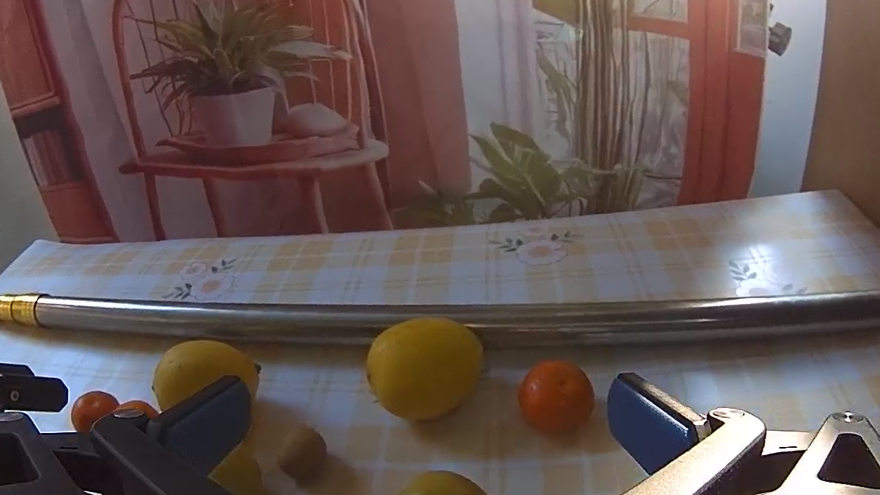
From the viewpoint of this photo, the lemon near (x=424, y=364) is 27.4 centimeters away.
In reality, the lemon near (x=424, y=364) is 6.0 centimeters wide.
